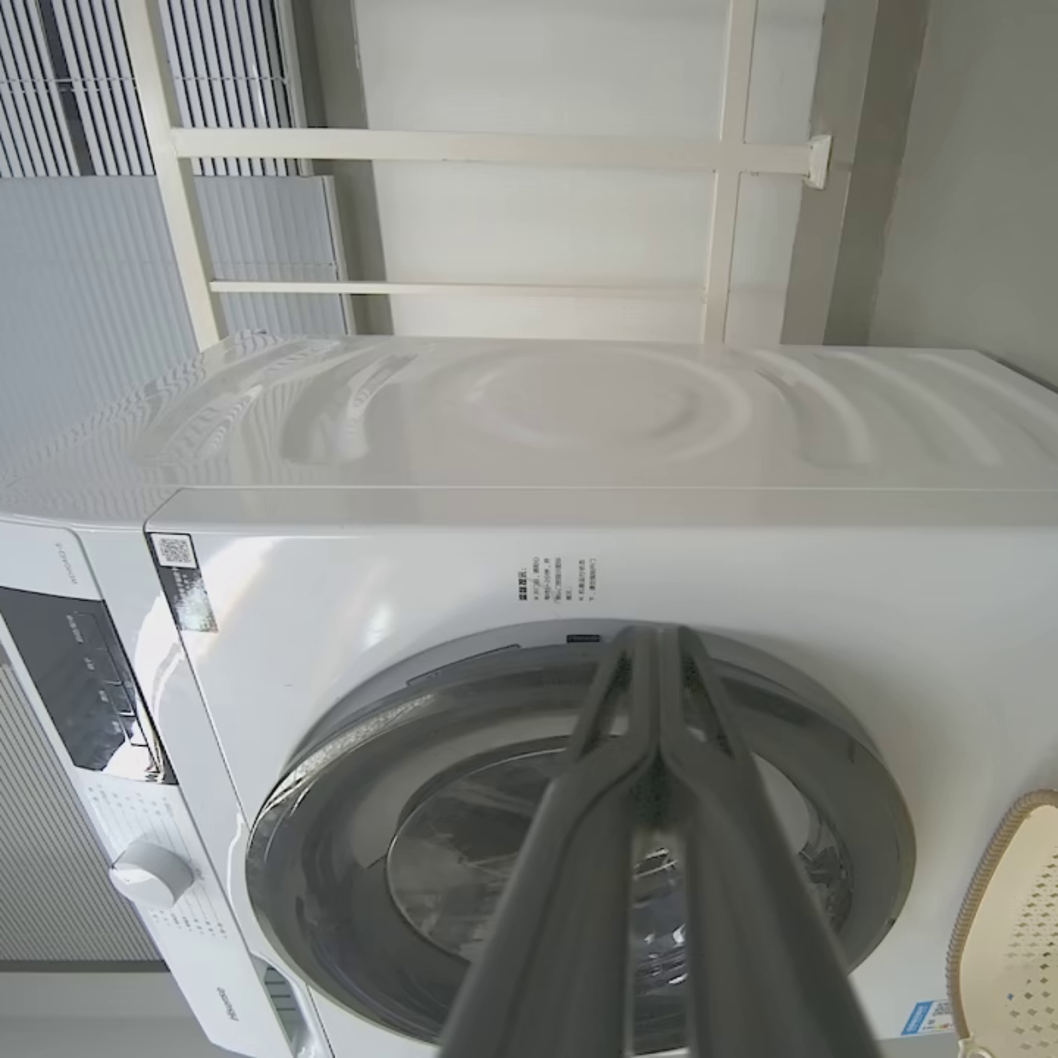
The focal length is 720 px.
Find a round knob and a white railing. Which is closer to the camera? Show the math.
Round knob: at (149, 876), depth ≈ 50.3 cm
White railing: at (725, 156), depth ≈ 100.1 cm
Comparison: 50.3 < 100.1
Closer: round knob
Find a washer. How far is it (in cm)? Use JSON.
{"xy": [319, 563], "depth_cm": 38.2}
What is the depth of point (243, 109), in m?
1.010
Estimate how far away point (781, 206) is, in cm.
107.7
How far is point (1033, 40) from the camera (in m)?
0.664
